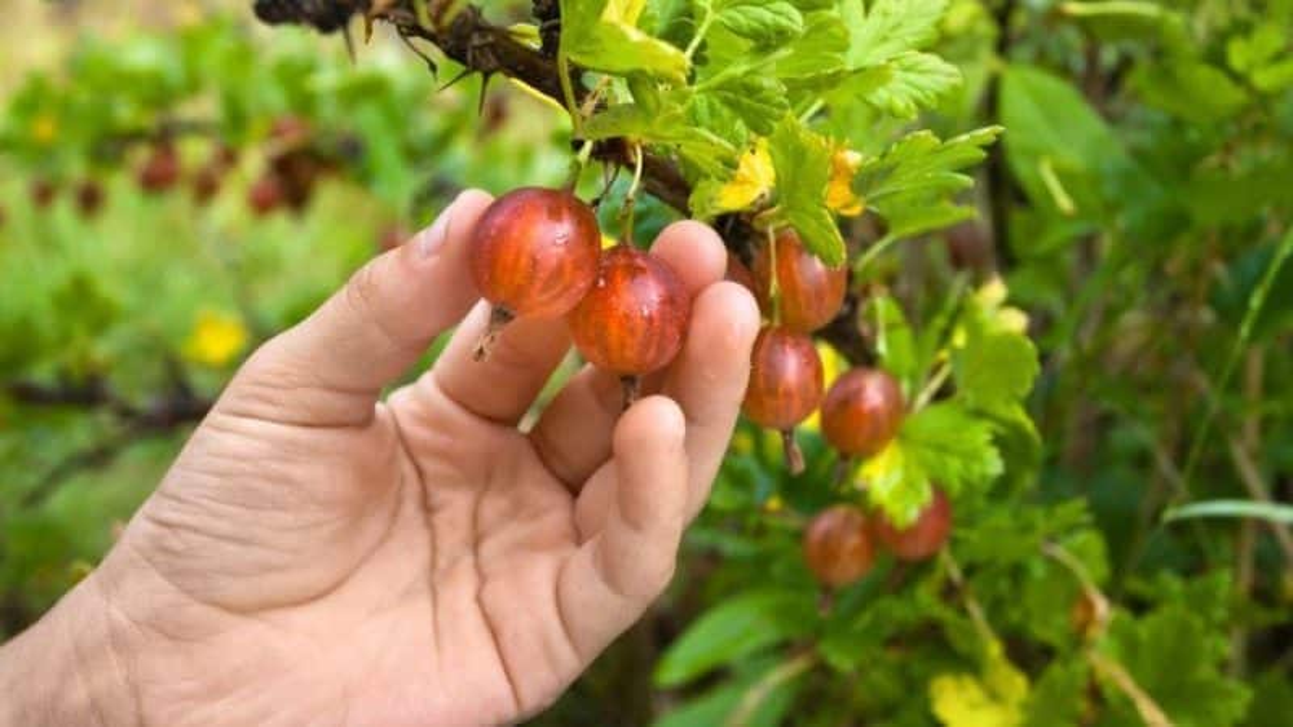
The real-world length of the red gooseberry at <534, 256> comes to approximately one inch.
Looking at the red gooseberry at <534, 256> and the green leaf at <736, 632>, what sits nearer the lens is the red gooseberry.
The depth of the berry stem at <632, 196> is twelve inches.
